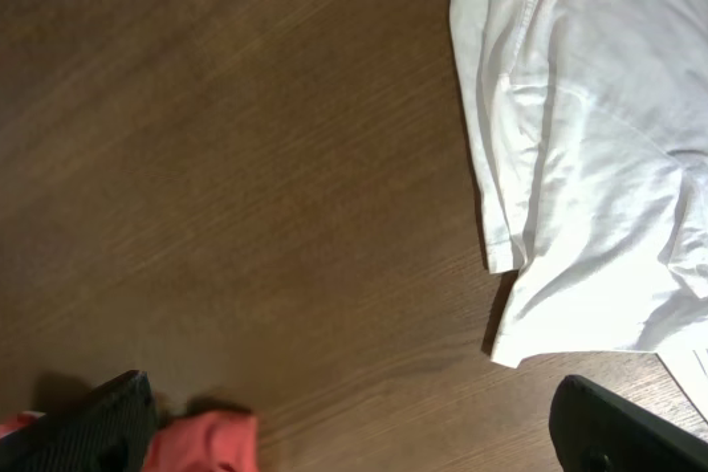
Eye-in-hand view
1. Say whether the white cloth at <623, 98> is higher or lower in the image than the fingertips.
higher
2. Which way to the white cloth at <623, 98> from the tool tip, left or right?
right
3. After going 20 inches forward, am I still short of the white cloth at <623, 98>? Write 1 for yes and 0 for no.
0
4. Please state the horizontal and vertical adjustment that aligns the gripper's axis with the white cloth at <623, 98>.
7.0 inches right, 1.5 inches up
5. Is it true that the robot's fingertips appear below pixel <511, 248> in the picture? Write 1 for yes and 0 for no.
1
